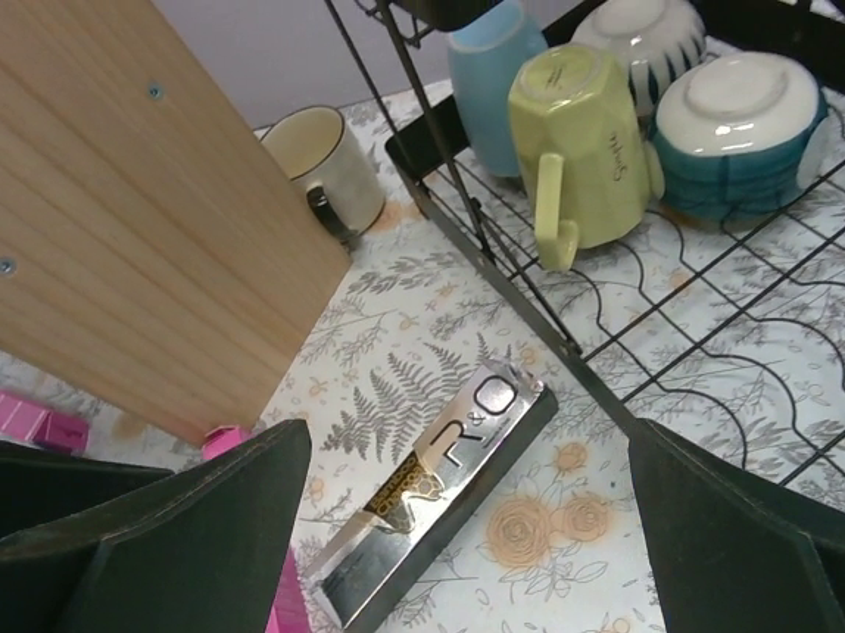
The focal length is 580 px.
If the yellow-green mug at x=574, y=121 is tapped gently on its left side as the camera sees it, so it shifts a bit, are the cream mug at x=312, y=143 and the yellow-green mug at x=574, y=121 further apart or closer together afterwards? Further apart
If the gripper is at the image centre, which way, right or left, must it move in the image to get away from the bowl at x=741, y=125? Left
If the pink carton at x=289, y=629 were shoved to the left across the picture, would it head toward the edge or the middle? The edge
